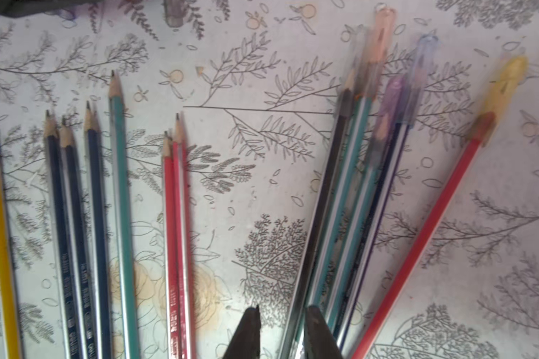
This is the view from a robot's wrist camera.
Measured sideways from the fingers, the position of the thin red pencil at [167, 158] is 6.8 centimeters left.
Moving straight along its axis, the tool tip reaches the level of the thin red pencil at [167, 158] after 7.2 centimeters.
